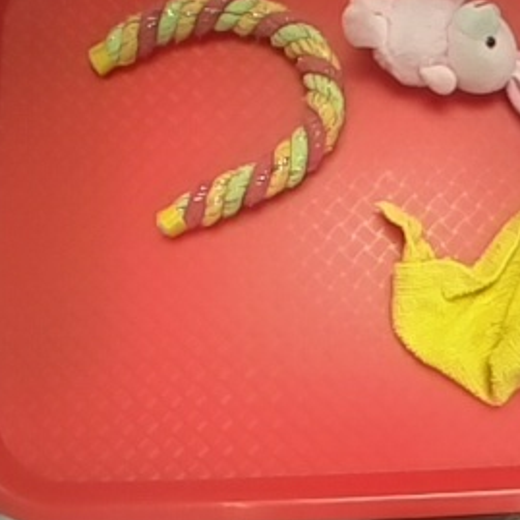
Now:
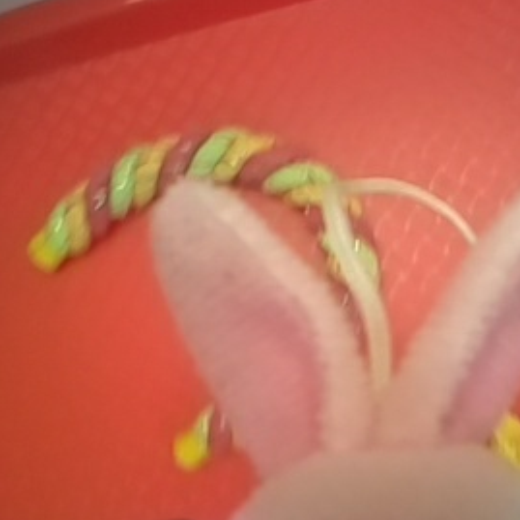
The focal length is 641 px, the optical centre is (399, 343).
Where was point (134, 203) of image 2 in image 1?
[175, 34]
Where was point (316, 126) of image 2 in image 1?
[319, 12]
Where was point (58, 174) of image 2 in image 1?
[124, 14]
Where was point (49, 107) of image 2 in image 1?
out of view
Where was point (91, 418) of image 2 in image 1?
[98, 192]
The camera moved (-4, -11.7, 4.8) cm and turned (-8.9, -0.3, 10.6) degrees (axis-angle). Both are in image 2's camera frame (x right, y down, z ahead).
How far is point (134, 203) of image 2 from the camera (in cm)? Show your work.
In image 1: (175, 34)
Lens distortion: too large to triangulate
Depth by eye ~ 22.3 cm
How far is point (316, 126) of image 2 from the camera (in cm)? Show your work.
In image 1: (319, 12)
Lens distortion: too large to triangulate
Depth by eye ~ 22.8 cm
